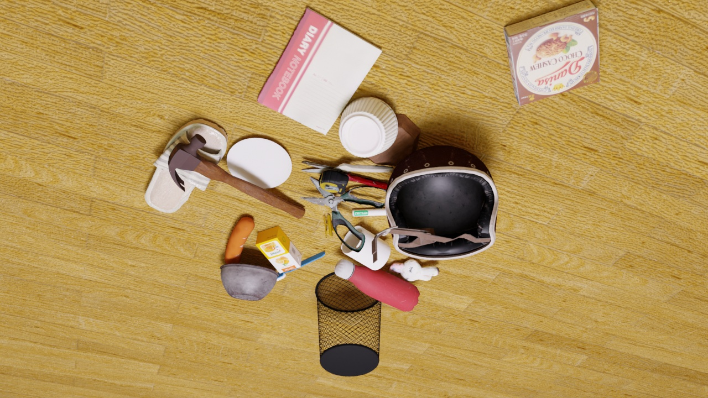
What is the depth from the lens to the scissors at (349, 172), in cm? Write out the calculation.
Edges: (302, 169), (387, 186)
True span parallel to the image plane ≈ 18.3 cm
Span in pixels = √((387 − 302)² + (186 − 169)²) = 87 px
Focal length ≈ 510 px
Depth = focal length × true span ÷ span in pixels = 510 × 18.3 ÷ 87 = 107.3 cm
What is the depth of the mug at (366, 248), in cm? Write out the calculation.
Edges: (345, 235), (387, 260)
True span parallel to the image plane ≈ 11.8 cm
Span in pixels = √((387 − 345)² + (260 − 235)²) = 49 px
Depth = focal length × true span ÷ span in pixels = 510 × 11.8 ÷ 49 = 122.8 cm
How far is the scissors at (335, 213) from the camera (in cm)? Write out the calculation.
Edges: (310, 177), (383, 207)
True span parallel to the image plane ≈ 17.3 cm
Span in pixels = √((383 − 310)² + (207 − 177)²) = 79 px
Depth = focal length × true span ÷ span in pixels = 510 × 17.3 ÷ 79 = 111.7 cm
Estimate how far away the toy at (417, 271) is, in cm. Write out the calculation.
Edges: (392, 263), (432, 277)
True span parallel to the image plane ≈ 10.6 cm
Span in pixels = √((432 − 392)² + (277 − 263)²) = 42 px
Depth = focal length × true span ÷ span in pixels = 510 × 10.6 ÷ 42 = 128.7 cm
